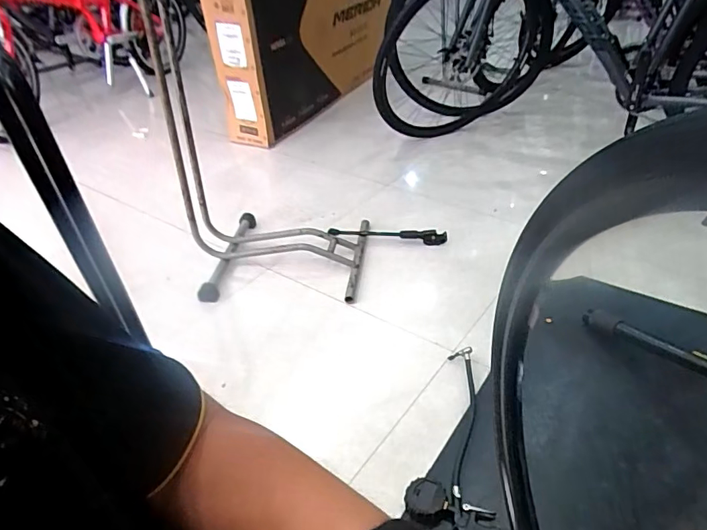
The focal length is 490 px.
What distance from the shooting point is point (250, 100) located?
6.712 feet

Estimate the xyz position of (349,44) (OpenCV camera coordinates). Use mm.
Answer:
(-14, -1148, 2665)

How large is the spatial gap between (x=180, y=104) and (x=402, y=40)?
3.044 feet

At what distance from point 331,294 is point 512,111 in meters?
1.50

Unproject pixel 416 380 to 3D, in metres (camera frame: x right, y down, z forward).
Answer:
(0.142, 0.261, 1.095)

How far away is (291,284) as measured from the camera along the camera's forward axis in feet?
4.58

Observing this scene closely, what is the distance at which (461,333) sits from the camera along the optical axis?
1.15 m

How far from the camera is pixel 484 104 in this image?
7.766 feet

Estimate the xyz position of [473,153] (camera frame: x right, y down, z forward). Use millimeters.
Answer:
(490, -455, 2015)

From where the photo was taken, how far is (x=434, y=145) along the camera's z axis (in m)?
2.06

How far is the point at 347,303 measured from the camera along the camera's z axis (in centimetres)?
128.7

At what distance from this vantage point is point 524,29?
2.36 meters

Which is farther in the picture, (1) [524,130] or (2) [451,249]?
(1) [524,130]

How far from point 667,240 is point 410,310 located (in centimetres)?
83.0

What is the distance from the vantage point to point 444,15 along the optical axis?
190.4cm

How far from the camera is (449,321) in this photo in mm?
1201

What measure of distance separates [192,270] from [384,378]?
0.66m

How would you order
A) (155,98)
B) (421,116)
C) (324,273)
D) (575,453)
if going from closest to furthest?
(575,453) < (324,273) < (421,116) < (155,98)

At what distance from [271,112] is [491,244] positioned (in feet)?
4.04

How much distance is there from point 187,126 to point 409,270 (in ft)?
2.31

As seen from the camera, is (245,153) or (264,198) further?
(245,153)

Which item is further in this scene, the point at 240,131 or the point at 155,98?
the point at 155,98

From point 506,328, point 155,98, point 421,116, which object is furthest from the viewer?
point 155,98
